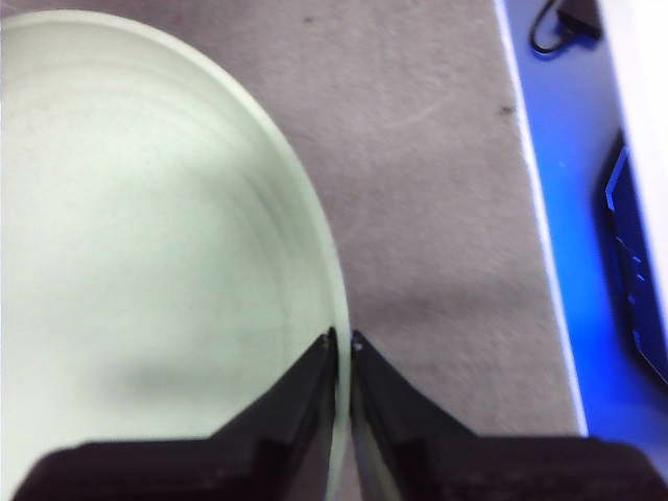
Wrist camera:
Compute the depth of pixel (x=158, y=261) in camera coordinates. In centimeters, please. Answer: Approximately 16.7 centimeters.
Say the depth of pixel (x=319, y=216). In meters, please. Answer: Approximately 0.139 meters.
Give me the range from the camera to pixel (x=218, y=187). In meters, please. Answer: Approximately 0.159 meters.
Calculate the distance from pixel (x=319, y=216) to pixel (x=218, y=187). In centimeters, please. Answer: Approximately 4.2 centimeters.
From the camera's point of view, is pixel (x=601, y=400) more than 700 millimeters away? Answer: Yes.
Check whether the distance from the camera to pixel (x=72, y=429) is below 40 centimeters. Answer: Yes.
